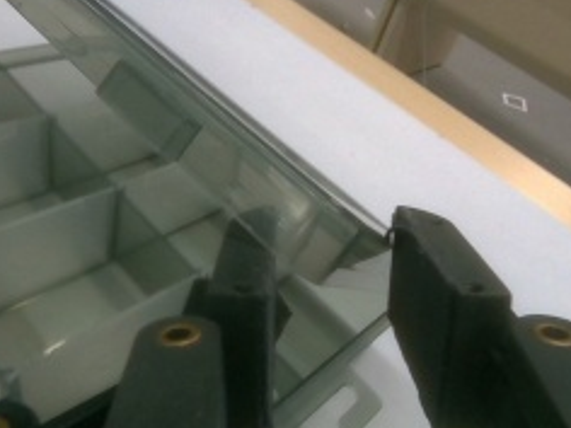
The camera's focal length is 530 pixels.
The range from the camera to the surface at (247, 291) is 7.6 cm.
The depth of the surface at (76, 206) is 17.9 cm.
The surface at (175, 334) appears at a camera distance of 6.9 cm.
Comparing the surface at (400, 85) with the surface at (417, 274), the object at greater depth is the surface at (400, 85).
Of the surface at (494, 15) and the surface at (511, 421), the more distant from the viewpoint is the surface at (494, 15).
